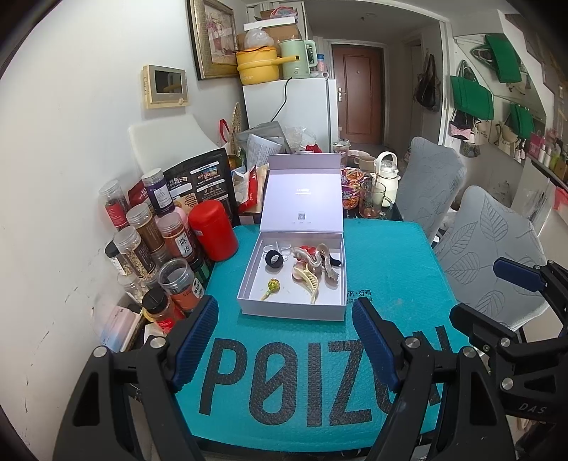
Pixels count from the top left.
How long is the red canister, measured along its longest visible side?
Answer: Somewhere around 16.9 cm.
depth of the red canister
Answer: I'd say 52.1 cm.
